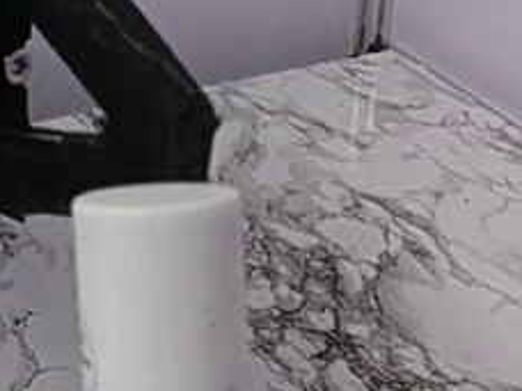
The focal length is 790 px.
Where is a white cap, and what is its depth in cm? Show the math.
Pixel: (161, 248)
Edge pixels: (86, 361), (244, 351)
Span in the image = √((244 - 86)² + (361 - 351)²) = 158 px
Actual span ≈ 1.4 cm
Distance = focal length · actual span / span in the image = 790 · 1.4 / 158 = 7.0 cm
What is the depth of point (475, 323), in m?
0.472
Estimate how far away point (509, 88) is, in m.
0.729
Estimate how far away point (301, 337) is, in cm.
46.9
